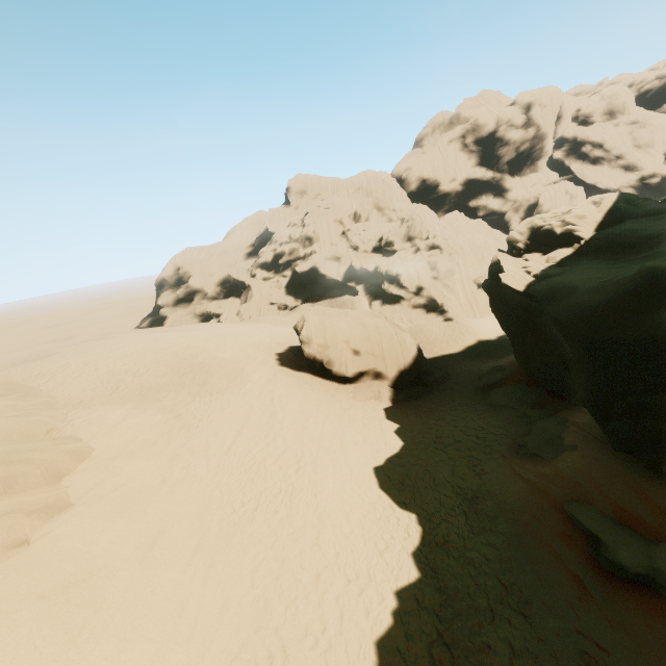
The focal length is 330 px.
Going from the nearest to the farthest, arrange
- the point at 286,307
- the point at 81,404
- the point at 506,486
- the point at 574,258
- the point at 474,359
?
the point at 506,486, the point at 574,258, the point at 81,404, the point at 474,359, the point at 286,307

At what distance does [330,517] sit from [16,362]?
33.3m

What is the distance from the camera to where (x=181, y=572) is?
9.52 meters

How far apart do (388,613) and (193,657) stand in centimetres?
503

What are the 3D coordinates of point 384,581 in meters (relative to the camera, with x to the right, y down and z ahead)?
(1.55, 7.48, 10.04)

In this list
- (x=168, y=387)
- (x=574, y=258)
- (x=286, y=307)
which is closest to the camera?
(x=574, y=258)

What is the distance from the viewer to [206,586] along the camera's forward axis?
9406mm

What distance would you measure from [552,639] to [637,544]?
11.1 feet

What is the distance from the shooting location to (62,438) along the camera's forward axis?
1329 cm

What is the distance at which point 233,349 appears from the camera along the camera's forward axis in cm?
2861

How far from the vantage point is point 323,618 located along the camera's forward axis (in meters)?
8.97

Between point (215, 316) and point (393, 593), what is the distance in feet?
201

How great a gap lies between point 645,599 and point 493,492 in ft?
16.0

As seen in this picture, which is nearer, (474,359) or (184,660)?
(184,660)

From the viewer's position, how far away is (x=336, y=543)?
11.1 meters

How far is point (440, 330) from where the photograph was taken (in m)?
35.2

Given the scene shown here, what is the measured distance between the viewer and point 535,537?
10.5 meters

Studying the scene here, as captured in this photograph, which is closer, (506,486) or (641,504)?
(641,504)

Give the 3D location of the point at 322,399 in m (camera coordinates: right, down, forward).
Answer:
(-0.67, 4.06, 20.48)

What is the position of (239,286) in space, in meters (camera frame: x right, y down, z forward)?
(-18.41, -9.15, 65.81)

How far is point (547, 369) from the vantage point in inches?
698

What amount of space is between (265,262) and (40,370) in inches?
1754
